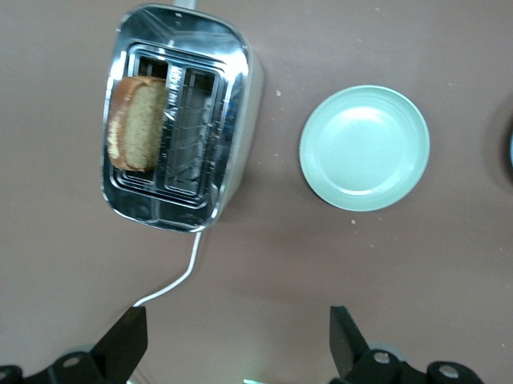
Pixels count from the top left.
How far off is the pale green plate @ (365,148) from the hand's fingertips? In centimetres, please. Answer in a sentence.
The pale green plate @ (365,148) lies roughly 41.3cm from the fingertips.
